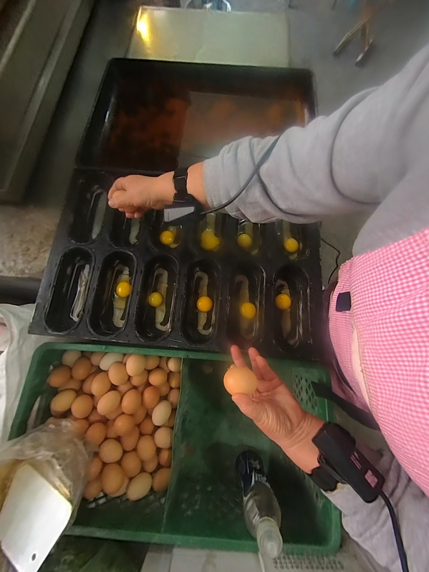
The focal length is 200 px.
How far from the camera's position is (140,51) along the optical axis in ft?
2.580

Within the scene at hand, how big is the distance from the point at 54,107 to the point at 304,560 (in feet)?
4.224

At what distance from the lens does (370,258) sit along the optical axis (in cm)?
22.5

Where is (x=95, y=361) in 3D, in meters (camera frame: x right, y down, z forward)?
(-0.305, 0.193, 0.514)

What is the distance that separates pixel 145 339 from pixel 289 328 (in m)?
0.308

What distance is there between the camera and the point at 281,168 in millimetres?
245

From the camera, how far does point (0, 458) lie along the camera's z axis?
32.5 centimetres

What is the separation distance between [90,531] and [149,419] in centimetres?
19.0

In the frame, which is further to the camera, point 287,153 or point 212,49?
point 212,49

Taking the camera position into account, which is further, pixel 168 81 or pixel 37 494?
pixel 168 81

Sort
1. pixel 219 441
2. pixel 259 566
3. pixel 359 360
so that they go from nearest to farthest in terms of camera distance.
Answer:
pixel 359 360, pixel 259 566, pixel 219 441

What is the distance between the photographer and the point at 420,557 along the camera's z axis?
200 mm

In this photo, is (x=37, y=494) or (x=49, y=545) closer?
(x=49, y=545)

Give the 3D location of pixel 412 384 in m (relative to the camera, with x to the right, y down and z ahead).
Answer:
(0.171, 0.085, 0.175)

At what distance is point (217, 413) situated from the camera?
571 mm

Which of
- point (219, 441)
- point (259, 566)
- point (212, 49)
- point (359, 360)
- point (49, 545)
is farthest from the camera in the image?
point (212, 49)

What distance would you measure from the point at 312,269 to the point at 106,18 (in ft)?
3.690

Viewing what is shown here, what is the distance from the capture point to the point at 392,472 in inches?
9.31

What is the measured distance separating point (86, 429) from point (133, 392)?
0.377ft

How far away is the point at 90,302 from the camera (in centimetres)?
42.2

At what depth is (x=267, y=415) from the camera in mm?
280

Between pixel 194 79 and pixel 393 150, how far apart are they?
71.5 centimetres

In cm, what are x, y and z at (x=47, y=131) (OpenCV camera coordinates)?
(-54.3, -50.4, 65.6)
